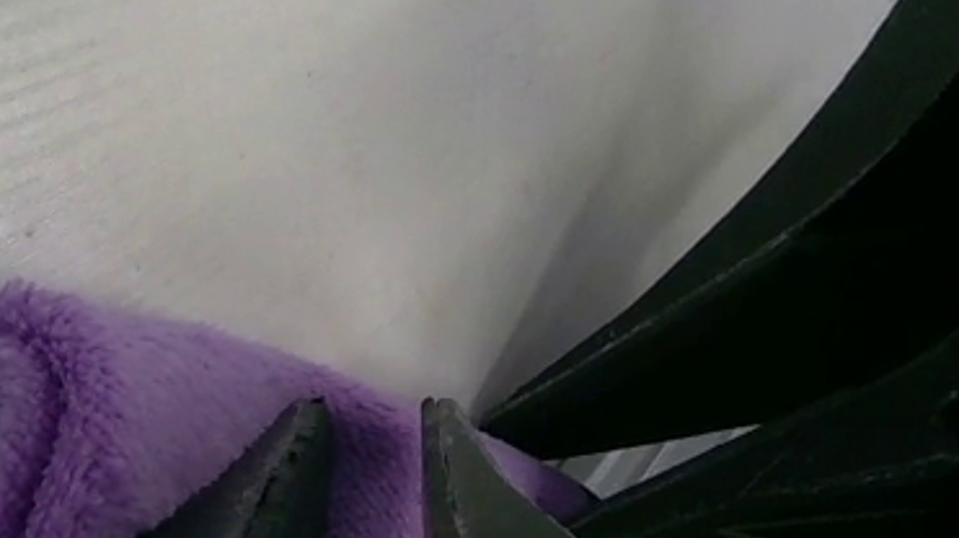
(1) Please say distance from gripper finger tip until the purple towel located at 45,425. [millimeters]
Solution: 53
